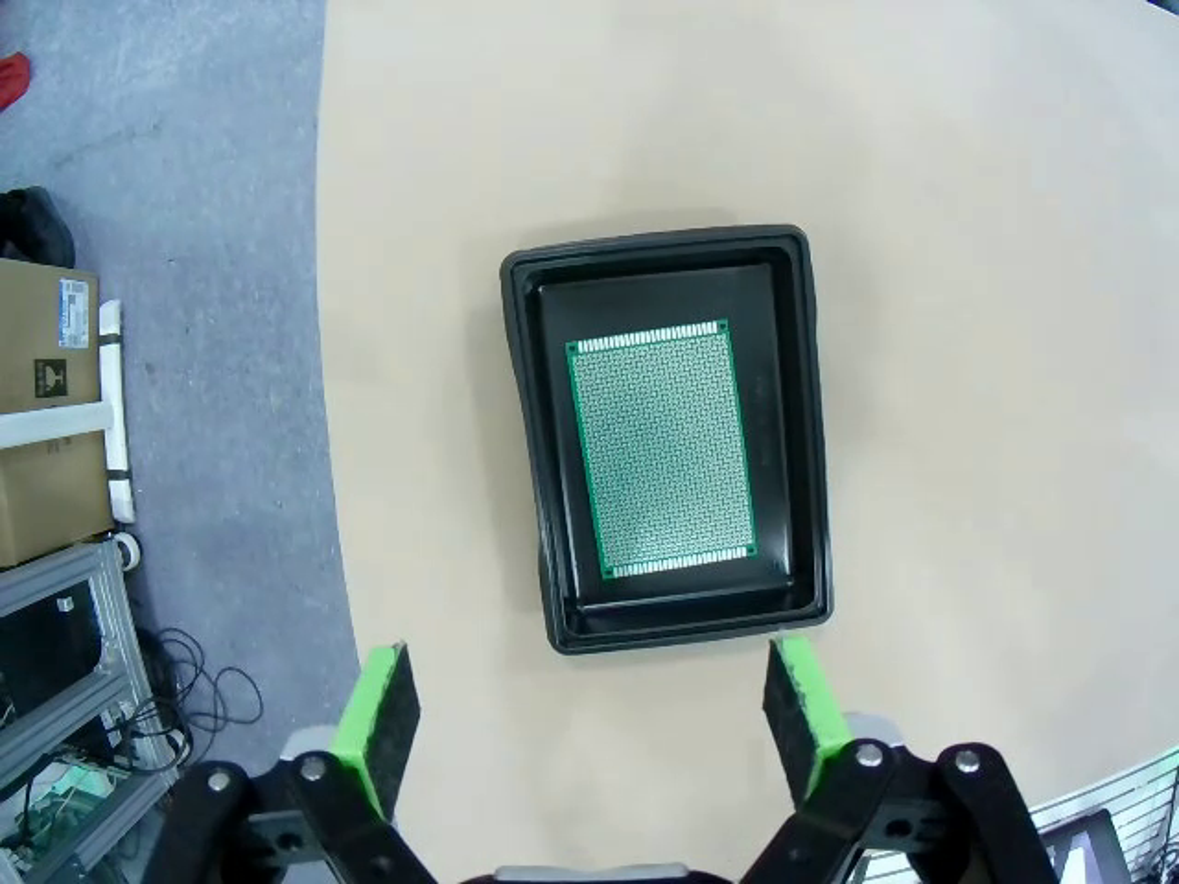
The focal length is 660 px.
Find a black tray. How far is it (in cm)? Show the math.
Location: (739, 275)
Edge pixels: (652, 235), (694, 640)
Size in pixels = √((694 - 652)² + (640 - 235)²) = 407 px
Actual size ≈ 19.1 cm
Depth = focal length · actual size / size in pixels = 660 · 19.1 / 407 = 31.0 cm
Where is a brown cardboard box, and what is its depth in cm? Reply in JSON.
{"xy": [56, 501], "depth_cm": 101.1}
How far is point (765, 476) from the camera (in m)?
0.322
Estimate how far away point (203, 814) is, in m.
0.077
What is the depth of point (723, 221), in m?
0.310
